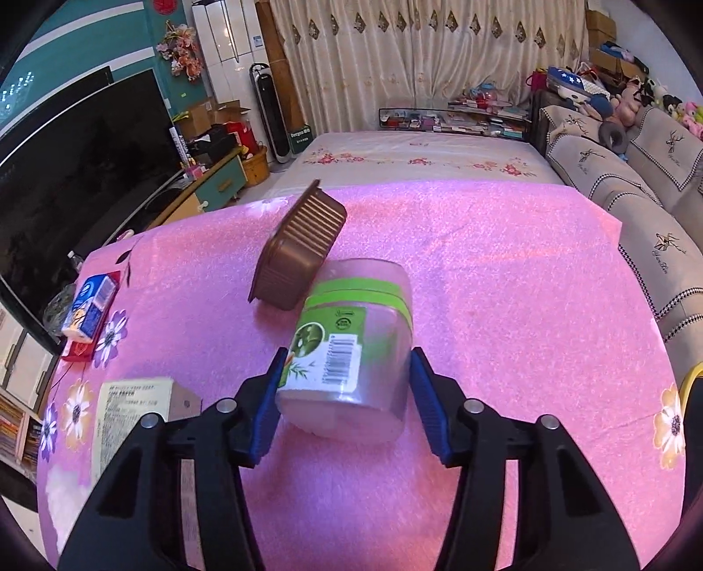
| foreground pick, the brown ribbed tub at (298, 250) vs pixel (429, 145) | brown ribbed tub at (298, 250) |
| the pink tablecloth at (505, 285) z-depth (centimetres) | 16 |
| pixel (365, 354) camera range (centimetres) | 9 |
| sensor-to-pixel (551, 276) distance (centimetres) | 15 |
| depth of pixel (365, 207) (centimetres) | 20 |
